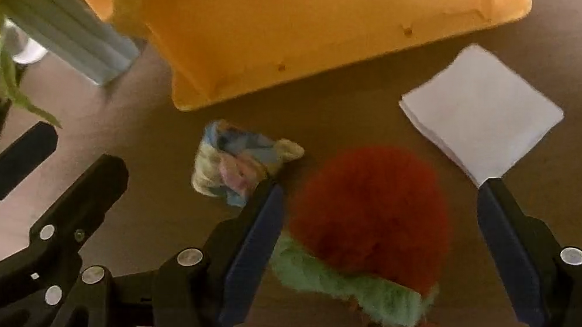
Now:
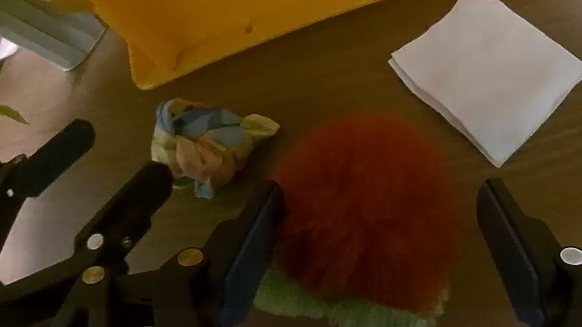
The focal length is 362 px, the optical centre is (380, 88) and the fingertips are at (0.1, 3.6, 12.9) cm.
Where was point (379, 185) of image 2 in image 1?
[391, 192]
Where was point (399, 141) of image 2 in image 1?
[405, 166]
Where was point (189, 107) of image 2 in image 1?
[231, 129]
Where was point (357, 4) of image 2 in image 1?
[375, 53]
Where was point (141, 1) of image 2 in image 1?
[192, 35]
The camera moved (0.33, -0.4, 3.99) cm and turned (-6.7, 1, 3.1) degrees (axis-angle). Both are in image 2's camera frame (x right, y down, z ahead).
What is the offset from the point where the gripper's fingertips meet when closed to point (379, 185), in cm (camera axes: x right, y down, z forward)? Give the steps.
Same point in image 1: (391, 192)
Lens distortion: small
Without the rotation = (391, 192) rotated by (6.7, -1, -3.1) degrees = (389, 147)
Disparity in y = 147 - 185 = -38 px
Pixels from centre = 147 - 88 = 59 px
Depth = (focal length × move down - pixels from centre × move ahead) / disparity = (362 × (-0.4) - 59 × 3.99) / (-38) = (-144.8 - 235.41) / (-38) = -380.21 / (-38) = 10.0 cm
Right of the camera = (x - centre x) × depth / focal length = (379 - 380) × 10.0 / 362 = 0.0 cm
Down from the camera = (y - centre y) × depth / focal length = (185 - 88) × 10.0 / 362 = 2.7 cm
Offset = (right, down, depth) - fingertips = (0.0, 2.7, 10.0) - (0.1, 3.6, 12.9) = (-0.1, -0.9, -2.9) cm
Between the fingers? maybe
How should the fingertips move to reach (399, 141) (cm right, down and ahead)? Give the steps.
Same point in image 1: (405, 166)
Lens distortion: too large to triangulate
Estimated depth ≈ 11.2 cm
Right of the camera = (x - centre x) × depth / focal length = (399 - 380) × 11.2 / 362 = 0.6 cm
Down from the camera = (y - centre y) × depth / focal length = (141 - 88) × 11.2 / 362 = 1.6 cm
Offset = (right, down, depth) - fingertips = (0.6, 1.6, 11.2) - (0.1, 3.6, 12.9) = (0.5, -2.0, -1.7) cm
Between the fingers? no
